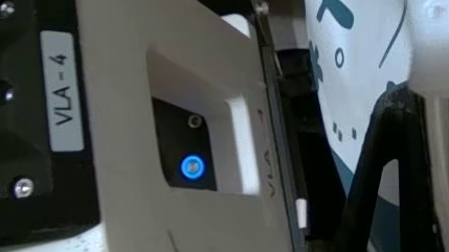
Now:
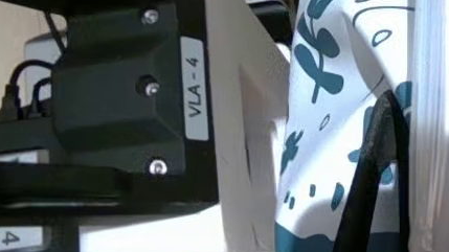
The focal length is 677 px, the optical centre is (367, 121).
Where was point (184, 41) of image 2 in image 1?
[46, 36]
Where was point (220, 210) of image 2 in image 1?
[103, 231]
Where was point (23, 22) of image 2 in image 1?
hidden
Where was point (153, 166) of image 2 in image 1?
[18, 186]
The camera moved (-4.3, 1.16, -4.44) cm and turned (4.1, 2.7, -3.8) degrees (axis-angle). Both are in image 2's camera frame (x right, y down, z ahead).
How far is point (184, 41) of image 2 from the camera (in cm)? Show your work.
Same point in image 1: (46, 36)
Lens distortion: small
With the camera's turn undone = (46, 36) rotated by (-4.1, -2.7, 3.8) degrees = (14, 61)
Disparity in x = 14 − 184 = -170 px
Pixels from centre = 14 − 367 = -353 px
Depth = (focal length × move right − pixels from centre × move ahead) / disparity = (677 × (-4.3) − (-353) × (-4.44)) / (-170) = (-2911.1 − 1567.32) / (-170) = -4478.42 / (-170) = 26.3 cm
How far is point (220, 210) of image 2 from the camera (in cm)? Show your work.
Same point in image 1: (103, 231)
Lens distortion: small
With the camera's turn undone = (103, 231) rotated by (-4.1, -2.7, 3.8) degrees = (53, 265)
Disparity in x = 53 − 220 = -167 px
Pixels from centre = 53 − 367 = -314 px
Depth = (focal length × move right − pixels from centre × move ahead) / disparity = (677 × (-4.3) − (-314) × (-4.44)) / (-167) = (-2911.1 − 1394.16) / (-167) = -4305.26 / (-167) = 25.8 cm
